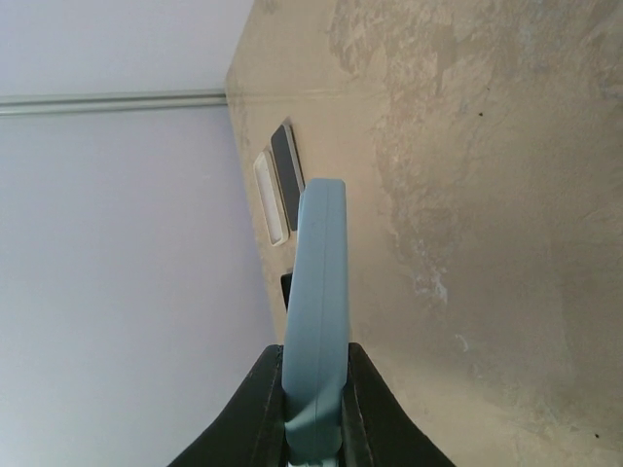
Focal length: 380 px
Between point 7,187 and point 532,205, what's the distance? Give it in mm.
818 mm
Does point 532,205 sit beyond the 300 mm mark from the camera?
no
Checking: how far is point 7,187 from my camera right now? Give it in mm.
677 mm
